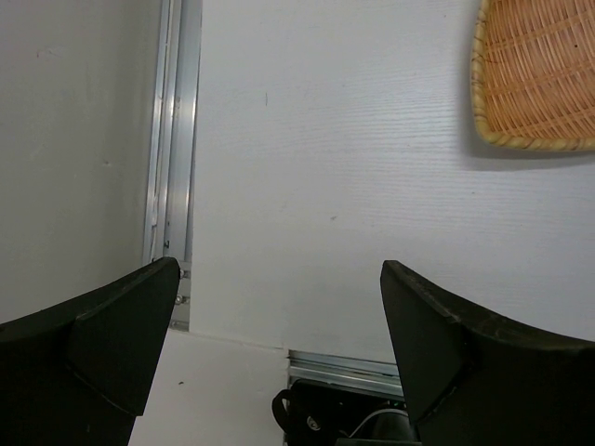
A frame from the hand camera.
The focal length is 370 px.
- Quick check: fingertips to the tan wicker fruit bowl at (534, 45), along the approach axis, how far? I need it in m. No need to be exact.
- I'd say 0.22 m.
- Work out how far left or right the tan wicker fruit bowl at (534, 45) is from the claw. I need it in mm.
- 200 mm to the right.
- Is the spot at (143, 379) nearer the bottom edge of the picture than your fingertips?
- Yes.
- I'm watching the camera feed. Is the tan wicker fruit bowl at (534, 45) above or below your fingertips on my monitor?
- The tan wicker fruit bowl at (534, 45) appears above the fingertips in the frame.
